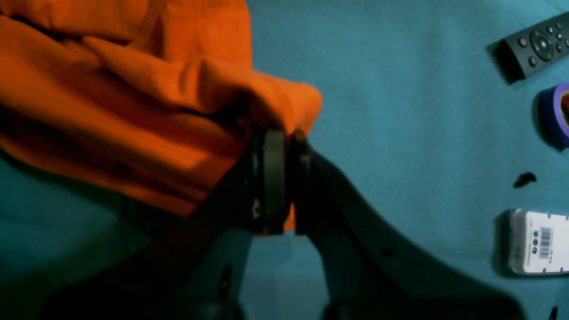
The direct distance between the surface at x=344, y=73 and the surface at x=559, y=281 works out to 9.6 inches.
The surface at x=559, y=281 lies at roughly 7.6 inches from the camera.
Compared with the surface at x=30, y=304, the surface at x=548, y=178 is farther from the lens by 2.1 inches.
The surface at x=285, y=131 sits 4.3 inches from the camera.
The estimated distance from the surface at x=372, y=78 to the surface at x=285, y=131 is 4.8 inches.
